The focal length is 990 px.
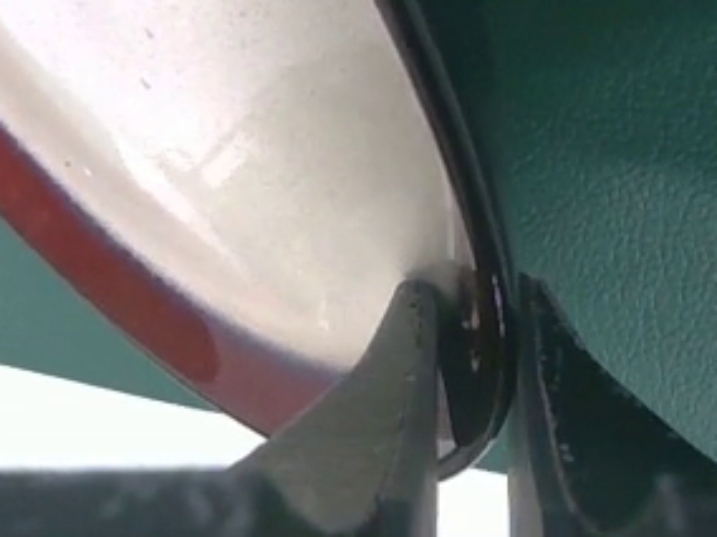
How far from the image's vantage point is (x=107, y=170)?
0.742ft

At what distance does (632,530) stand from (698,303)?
0.498 feet

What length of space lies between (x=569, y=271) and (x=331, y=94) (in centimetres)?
5.8

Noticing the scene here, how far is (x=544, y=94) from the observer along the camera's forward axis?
0.564 feet

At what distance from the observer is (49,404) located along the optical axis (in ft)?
1.060

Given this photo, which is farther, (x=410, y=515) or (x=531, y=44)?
(x=531, y=44)

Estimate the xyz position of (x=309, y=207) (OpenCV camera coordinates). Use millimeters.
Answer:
(-9, -12, 190)

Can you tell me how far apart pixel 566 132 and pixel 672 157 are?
0.78 inches

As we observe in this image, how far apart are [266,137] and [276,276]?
3.4 cm

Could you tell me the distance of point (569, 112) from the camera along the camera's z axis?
171mm

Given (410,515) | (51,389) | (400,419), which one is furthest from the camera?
(51,389)

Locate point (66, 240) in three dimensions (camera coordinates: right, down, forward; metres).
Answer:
(-0.071, -0.008, 0.254)

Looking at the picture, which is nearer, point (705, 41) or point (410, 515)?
point (410, 515)

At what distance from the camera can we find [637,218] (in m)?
0.176

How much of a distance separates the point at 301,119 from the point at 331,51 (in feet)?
0.059

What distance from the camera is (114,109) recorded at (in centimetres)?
21.1

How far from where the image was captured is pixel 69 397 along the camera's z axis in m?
0.315

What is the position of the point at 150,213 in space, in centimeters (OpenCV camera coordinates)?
(-4.6, -1.3, 22.6)

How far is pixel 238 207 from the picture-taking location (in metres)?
0.205

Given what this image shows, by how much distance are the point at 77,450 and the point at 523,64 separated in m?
0.218

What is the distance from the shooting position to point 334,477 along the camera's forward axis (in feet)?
0.261

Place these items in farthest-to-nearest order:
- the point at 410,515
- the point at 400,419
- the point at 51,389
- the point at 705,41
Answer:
the point at 51,389 → the point at 705,41 → the point at 400,419 → the point at 410,515

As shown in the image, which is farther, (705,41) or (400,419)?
(705,41)
